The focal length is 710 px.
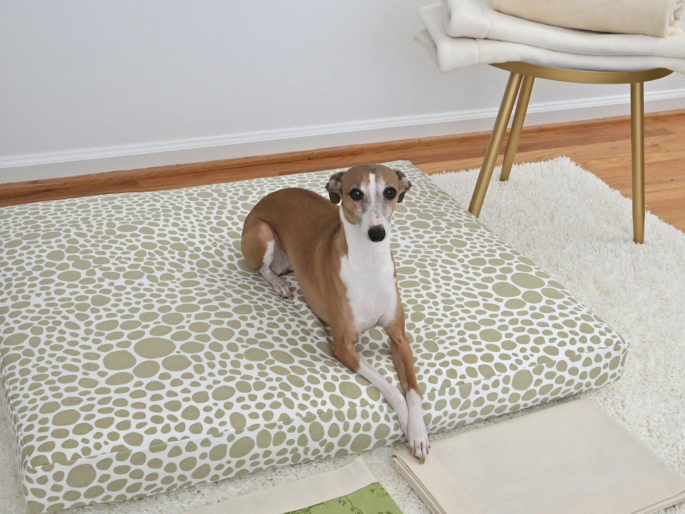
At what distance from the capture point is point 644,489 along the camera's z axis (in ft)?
4.90

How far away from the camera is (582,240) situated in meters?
2.46

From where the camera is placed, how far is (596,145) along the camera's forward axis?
131 inches

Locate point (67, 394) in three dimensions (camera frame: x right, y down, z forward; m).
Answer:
(-0.58, 0.29, 1.48)

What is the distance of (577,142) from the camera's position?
11.1 ft

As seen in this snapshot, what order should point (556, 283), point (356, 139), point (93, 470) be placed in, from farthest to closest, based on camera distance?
point (356, 139) > point (556, 283) > point (93, 470)

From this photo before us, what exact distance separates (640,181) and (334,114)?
132cm

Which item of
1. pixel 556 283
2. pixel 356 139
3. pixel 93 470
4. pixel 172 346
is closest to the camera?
pixel 93 470

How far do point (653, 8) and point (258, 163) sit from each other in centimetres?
164

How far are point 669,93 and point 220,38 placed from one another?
7.84 ft

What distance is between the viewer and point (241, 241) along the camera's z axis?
6.59 feet

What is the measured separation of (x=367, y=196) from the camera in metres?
1.43

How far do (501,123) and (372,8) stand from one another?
0.90 metres

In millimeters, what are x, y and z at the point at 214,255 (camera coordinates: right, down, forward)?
(-367, -5, 2032)

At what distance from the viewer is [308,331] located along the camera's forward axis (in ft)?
5.76

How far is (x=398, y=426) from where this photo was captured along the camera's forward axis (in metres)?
1.57

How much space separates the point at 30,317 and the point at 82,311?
121mm

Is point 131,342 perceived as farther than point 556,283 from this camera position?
No

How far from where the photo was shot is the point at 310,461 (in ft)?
5.08

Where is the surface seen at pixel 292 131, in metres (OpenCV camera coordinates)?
(-0.22, -0.54, 3.07)

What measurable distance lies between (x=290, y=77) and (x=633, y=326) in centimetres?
167

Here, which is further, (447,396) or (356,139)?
(356,139)

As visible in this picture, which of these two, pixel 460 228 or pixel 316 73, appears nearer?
pixel 460 228
